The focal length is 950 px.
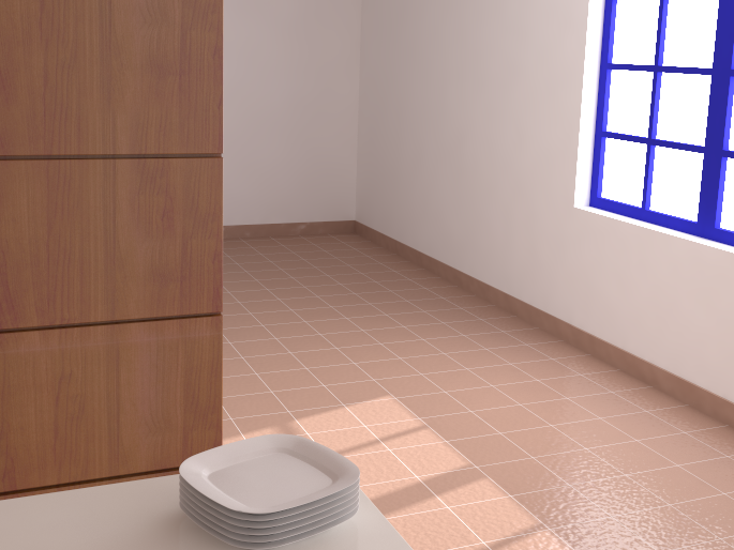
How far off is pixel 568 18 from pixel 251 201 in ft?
10.7

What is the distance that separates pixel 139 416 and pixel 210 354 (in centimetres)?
23

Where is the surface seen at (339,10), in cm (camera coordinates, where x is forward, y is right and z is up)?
(719, -21, 203)

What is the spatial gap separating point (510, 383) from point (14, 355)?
2.55 m

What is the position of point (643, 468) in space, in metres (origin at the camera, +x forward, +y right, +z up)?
(3.47, 1.01, -0.71)

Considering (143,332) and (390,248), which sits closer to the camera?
(143,332)

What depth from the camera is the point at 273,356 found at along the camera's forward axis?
4.58m

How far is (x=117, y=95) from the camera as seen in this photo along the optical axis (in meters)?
2.19

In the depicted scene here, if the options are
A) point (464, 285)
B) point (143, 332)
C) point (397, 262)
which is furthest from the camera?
point (397, 262)

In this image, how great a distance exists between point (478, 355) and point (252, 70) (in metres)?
3.36

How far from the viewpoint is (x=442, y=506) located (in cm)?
315

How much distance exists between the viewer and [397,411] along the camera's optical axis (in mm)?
3948

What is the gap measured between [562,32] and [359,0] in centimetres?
279

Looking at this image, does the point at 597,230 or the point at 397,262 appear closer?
the point at 597,230

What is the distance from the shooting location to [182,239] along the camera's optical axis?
2.33 m

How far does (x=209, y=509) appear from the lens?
131 cm

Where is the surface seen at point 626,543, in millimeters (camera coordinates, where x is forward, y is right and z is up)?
(2945, 801, -827)

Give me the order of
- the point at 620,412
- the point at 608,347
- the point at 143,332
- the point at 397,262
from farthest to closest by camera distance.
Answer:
1. the point at 397,262
2. the point at 608,347
3. the point at 620,412
4. the point at 143,332

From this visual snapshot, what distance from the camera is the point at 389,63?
22.4 ft

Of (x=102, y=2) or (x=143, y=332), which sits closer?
(x=102, y=2)

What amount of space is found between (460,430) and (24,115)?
2218 millimetres

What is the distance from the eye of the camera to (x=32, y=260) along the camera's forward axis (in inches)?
86.9

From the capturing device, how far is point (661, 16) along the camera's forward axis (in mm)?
4241
